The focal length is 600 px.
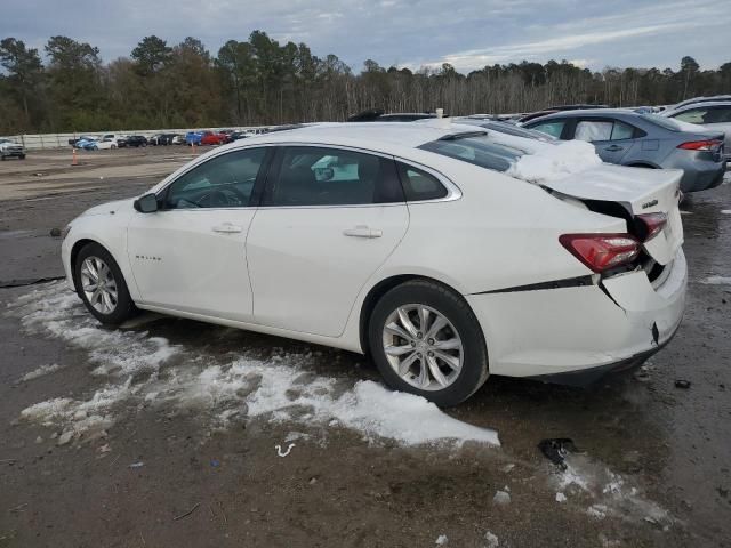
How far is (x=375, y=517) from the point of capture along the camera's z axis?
8.73 ft

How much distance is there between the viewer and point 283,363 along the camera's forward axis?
4.25 metres

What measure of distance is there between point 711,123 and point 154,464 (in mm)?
13093

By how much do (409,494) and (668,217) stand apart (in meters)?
2.16

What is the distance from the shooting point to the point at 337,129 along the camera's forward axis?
418 centimetres

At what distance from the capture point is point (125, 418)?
3643mm

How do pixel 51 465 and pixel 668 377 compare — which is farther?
pixel 668 377

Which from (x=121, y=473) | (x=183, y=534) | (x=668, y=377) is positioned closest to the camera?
(x=183, y=534)

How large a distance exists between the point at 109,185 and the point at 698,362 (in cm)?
1987

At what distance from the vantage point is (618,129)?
9.01m

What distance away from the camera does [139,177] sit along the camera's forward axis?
23234 mm

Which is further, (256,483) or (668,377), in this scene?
(668,377)

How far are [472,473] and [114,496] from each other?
1751 millimetres

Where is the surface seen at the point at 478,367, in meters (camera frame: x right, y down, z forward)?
(0.62, 0.51, 3.28)

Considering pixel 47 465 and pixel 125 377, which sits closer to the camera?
pixel 47 465

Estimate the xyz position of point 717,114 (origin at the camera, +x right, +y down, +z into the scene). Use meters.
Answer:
(7.31, -3.30, 12.43)

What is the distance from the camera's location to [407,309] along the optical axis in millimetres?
3461

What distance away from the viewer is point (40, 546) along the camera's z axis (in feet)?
8.63

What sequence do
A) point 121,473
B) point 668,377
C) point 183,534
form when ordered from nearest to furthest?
point 183,534 < point 121,473 < point 668,377

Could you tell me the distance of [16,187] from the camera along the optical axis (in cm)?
2036

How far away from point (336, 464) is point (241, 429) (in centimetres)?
68

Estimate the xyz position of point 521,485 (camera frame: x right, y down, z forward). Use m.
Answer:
(0.73, 0.99, 2.81)

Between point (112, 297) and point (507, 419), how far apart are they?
3538 millimetres
